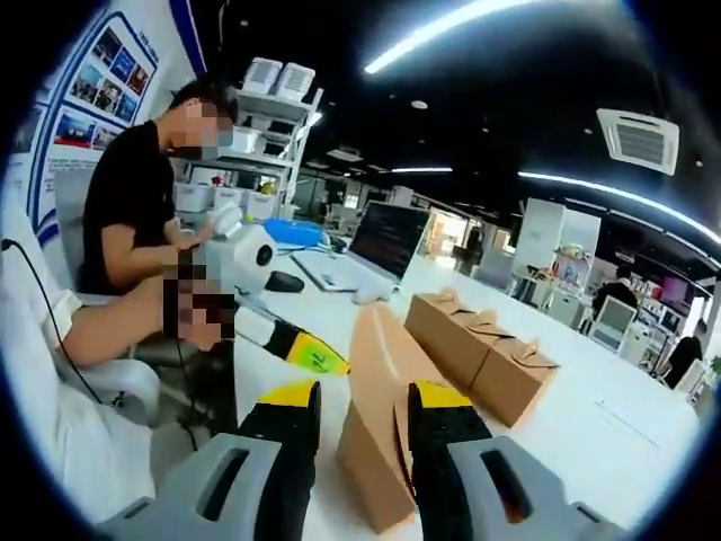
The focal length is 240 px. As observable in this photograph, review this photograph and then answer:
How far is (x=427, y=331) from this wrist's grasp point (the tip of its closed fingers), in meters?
0.301

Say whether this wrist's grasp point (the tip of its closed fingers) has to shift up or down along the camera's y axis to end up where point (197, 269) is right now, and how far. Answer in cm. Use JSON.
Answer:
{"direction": "up", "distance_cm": 5.7}

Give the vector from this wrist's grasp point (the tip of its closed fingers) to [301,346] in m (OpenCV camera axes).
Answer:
(-0.059, 0.001, 0.041)

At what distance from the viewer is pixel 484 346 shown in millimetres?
294

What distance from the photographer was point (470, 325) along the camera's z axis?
0.343m

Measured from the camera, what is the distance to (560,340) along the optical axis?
57.0 centimetres

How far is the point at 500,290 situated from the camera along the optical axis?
2.772 metres

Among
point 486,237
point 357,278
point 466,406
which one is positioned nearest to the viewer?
point 466,406

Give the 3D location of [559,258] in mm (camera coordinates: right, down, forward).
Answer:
(3148, -206, 2876)

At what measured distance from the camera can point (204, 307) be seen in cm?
18.0

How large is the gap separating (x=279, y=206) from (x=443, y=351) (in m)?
2.024

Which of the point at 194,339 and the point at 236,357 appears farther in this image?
the point at 236,357

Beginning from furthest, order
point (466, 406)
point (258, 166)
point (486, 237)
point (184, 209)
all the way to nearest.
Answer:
point (486, 237) → point (258, 166) → point (184, 209) → point (466, 406)

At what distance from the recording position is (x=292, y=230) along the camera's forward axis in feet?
3.414

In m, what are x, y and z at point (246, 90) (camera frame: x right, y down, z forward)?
(-0.997, -1.527, 1.382)

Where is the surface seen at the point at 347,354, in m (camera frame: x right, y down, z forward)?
(-0.026, 0.127, 0.349)

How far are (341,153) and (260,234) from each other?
5894 millimetres

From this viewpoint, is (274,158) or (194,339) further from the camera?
(274,158)

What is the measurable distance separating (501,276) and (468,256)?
201.9cm

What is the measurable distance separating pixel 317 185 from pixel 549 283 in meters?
5.396

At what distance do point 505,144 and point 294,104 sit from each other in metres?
3.148

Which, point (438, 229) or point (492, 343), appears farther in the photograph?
point (438, 229)

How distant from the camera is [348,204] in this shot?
582.6 cm

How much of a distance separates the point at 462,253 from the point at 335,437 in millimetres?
5133

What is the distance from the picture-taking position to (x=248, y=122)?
259.6 centimetres

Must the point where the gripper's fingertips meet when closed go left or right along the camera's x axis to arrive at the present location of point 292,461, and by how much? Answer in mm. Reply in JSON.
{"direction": "left", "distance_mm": 32}

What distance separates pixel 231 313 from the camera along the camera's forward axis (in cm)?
17.3
